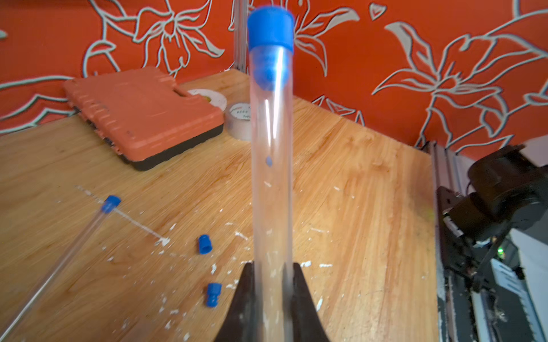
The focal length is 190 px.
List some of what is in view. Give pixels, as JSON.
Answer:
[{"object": "clear test tube", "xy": [271, 177]}, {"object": "blue stopper", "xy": [270, 28]}]

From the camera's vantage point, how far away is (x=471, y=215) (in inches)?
12.60

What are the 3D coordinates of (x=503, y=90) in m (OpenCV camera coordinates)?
(0.553, -0.171, 0.469)

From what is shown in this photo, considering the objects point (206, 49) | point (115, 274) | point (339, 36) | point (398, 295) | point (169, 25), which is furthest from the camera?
point (206, 49)

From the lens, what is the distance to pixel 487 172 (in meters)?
0.29

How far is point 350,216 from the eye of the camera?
337mm

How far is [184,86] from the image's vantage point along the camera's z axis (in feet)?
1.86

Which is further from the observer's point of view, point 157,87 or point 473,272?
point 157,87

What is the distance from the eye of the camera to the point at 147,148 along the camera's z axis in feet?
1.01

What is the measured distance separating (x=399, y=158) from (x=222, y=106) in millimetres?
477

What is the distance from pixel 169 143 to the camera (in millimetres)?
337

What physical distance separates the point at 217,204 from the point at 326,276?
189 millimetres

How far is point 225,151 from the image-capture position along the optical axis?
403mm

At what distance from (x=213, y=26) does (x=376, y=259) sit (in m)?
0.75

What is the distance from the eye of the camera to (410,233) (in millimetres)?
333

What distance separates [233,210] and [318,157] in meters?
0.23

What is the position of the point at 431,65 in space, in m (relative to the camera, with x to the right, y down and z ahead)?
(0.411, -0.251, 0.512)

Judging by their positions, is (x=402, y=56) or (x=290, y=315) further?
(x=402, y=56)
